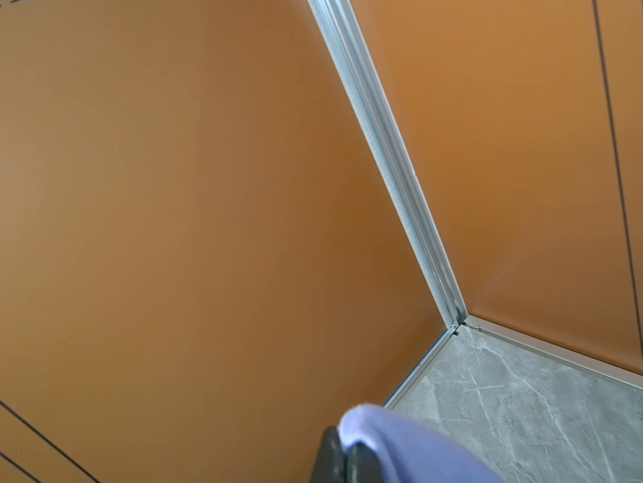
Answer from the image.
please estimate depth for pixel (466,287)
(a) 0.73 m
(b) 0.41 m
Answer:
(a) 0.73 m
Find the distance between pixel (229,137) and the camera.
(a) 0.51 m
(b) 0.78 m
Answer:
(a) 0.51 m
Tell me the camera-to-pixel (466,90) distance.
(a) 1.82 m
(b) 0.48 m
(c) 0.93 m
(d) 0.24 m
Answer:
(b) 0.48 m
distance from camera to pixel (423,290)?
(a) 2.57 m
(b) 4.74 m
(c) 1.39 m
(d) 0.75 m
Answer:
(d) 0.75 m
